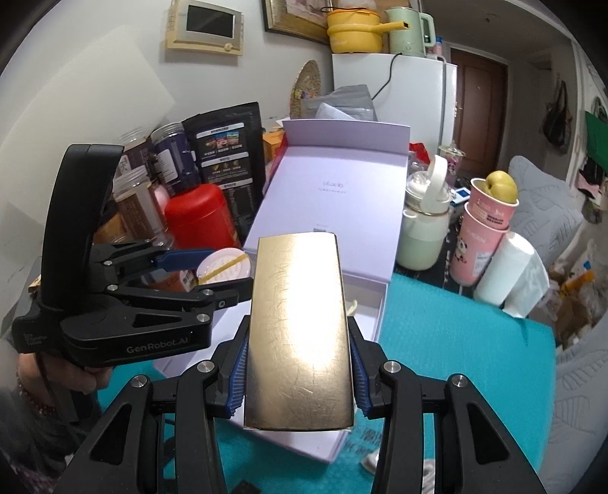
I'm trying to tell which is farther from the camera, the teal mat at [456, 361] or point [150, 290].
teal mat at [456, 361]

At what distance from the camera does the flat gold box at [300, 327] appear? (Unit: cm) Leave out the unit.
9.9

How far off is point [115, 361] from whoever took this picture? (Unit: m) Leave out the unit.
0.077

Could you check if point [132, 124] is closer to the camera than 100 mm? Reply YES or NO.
NO

